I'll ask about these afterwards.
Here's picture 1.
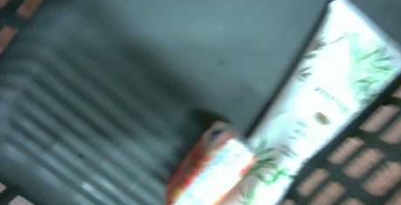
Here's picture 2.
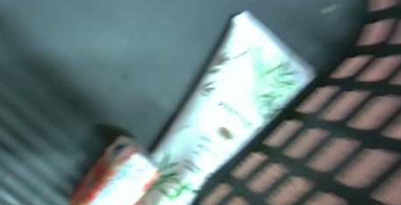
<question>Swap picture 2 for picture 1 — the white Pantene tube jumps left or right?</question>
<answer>right</answer>
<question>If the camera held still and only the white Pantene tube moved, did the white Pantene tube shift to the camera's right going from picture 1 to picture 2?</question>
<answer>no</answer>
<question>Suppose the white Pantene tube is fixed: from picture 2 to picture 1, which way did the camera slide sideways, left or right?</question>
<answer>left</answer>
